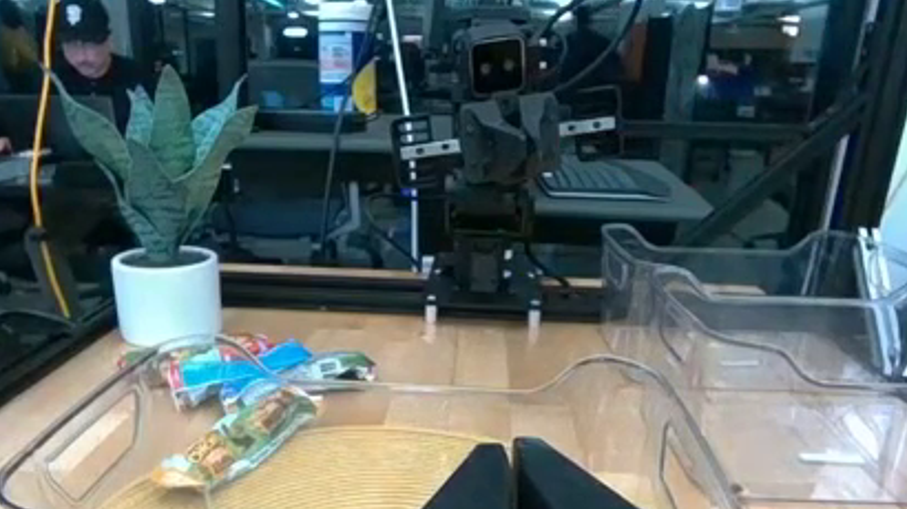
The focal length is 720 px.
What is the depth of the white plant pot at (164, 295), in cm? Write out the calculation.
Actual size ≈ 9.1 cm
Opposite edges: (115, 300), (217, 292)
Apparent size = sqrt((217 - 115)^2 + (300 - 292)^2) = 102 px
Distance = focal length * actual size / apparent size = 720 * 9.1 / 102 = 64.2 cm
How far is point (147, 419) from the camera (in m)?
0.53
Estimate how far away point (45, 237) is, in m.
2.00
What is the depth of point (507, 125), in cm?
56.7
